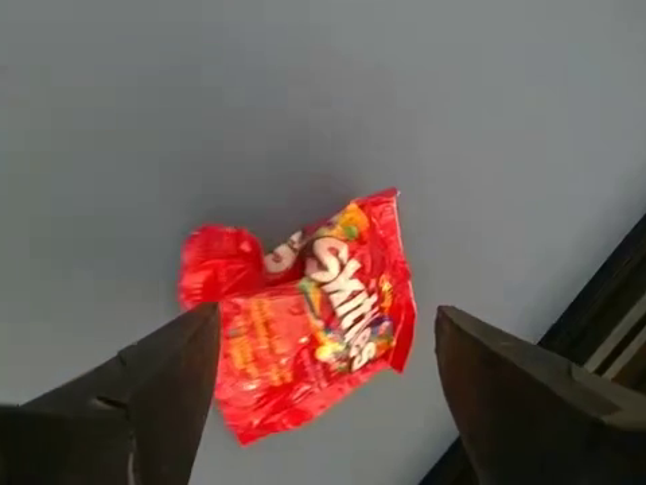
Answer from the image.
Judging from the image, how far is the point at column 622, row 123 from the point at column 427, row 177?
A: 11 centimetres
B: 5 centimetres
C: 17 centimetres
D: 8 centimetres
D
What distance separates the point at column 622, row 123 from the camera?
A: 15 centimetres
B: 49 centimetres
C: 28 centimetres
A
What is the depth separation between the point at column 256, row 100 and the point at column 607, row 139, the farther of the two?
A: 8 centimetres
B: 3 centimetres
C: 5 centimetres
C
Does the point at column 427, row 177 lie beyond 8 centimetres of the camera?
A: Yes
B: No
A
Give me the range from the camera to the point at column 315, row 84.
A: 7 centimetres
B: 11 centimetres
B
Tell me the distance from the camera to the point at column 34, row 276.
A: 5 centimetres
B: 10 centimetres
B
